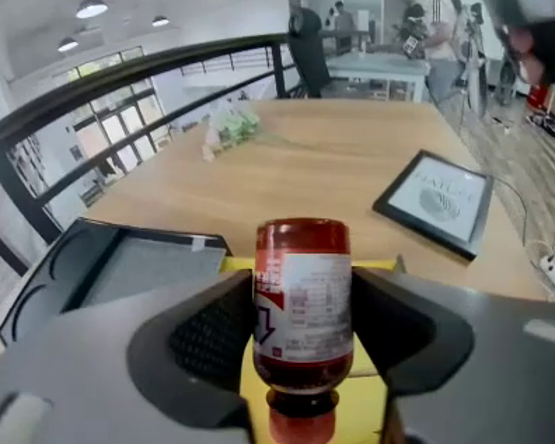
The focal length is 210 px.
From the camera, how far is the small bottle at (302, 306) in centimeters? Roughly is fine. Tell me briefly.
Estimated at 9 cm.
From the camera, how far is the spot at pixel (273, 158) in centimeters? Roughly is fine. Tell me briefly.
Estimated at 44 cm.
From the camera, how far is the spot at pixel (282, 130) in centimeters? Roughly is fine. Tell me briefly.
Estimated at 53 cm.
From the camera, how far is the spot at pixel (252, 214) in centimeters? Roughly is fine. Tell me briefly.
Estimated at 34 cm.
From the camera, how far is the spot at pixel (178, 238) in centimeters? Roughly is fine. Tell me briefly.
Estimated at 23 cm.
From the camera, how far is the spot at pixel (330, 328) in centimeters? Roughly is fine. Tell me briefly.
Estimated at 9 cm.
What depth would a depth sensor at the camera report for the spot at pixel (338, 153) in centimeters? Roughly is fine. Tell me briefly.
Estimated at 42 cm.
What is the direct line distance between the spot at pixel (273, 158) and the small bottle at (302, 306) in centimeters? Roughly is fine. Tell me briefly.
My estimate is 39 cm.
